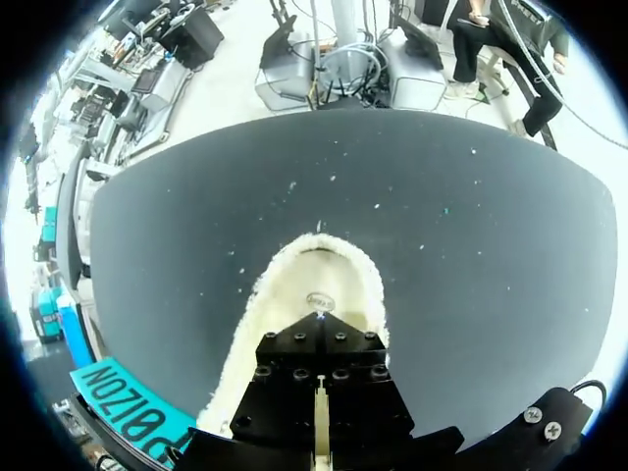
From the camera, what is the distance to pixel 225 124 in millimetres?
1026

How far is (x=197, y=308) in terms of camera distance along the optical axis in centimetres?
17.2

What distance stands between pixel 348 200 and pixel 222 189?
0.111m

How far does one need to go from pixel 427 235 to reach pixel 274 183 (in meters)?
0.124

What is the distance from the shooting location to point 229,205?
16.6 cm

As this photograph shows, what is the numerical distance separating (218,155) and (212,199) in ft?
0.145

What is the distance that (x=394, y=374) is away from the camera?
0.139 metres

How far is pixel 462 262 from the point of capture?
0.131 metres

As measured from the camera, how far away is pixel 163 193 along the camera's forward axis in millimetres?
185

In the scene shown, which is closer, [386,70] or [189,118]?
[386,70]

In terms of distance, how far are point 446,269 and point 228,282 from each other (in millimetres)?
178

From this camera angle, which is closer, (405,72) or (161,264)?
(161,264)

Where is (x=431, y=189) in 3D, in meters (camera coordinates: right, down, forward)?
(0.084, -0.038, 0.137)

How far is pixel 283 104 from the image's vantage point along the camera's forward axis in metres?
0.798

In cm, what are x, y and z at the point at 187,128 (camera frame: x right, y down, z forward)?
(-93.5, -80.2, 109.2)

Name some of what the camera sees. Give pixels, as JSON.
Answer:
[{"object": "shoe", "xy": [319, 270]}]

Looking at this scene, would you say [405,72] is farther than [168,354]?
Yes

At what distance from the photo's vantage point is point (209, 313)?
0.169m
